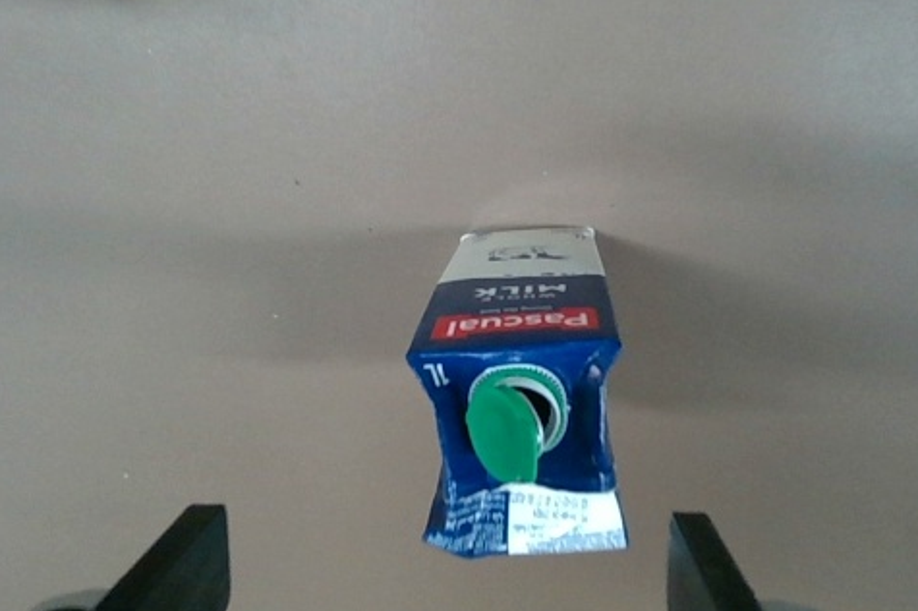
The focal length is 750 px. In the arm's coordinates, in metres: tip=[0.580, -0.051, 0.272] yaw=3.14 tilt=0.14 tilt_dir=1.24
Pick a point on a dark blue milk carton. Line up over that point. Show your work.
Dark blue milk carton: pixel (515, 349)
Where the gripper would land: (474, 417)
Error right in the image ≈ 0.013 m
Error up in the image ≈ 0.017 m
Image right, in the arm's axes = (cos(yaw), sin(yaw)) = (cos(3.14), sin(3.14)) = (-1.000, 0.002)
Image up, in the arm's axes = (-sin(yaw), cos(yaw)) = (-0.002, -1.000)
Move = error right · image right + error up · image up = 0.013 · (-1.000, 0.002) + 0.017 · (-0.002, -1.000) = (-0.013, -0.017) m
Target = tip + move = (0.580, -0.051) + (-0.013, -0.017) = (0.567, -0.068) m
Length of the move = √((-0.013)² + (-0.017)²) = 0.021 m
Lined up before the move (within 0.02 m)? 0.021 ≥ 0.02, so no
